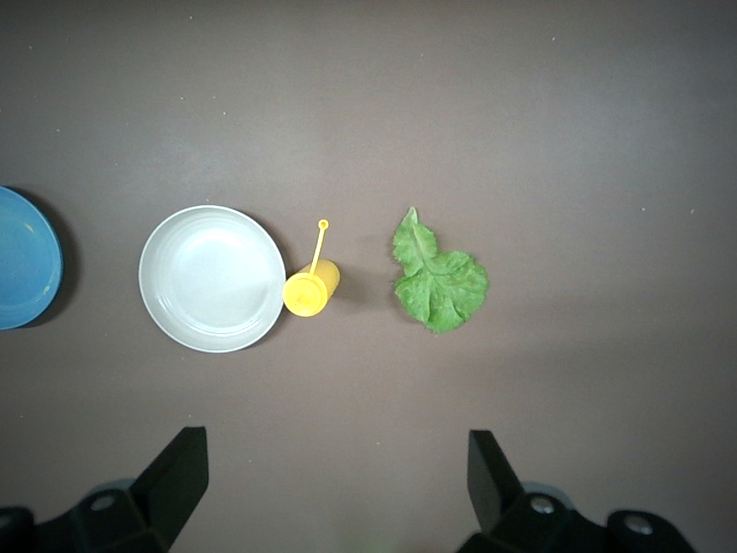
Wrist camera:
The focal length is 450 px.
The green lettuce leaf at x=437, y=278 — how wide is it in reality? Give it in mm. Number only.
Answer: 97
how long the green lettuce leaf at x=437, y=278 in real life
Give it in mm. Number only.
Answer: 144
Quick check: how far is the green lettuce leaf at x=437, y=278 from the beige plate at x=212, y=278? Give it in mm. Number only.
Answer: 306
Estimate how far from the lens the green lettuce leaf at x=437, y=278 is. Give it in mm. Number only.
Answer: 600
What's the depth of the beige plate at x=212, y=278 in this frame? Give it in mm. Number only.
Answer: 610
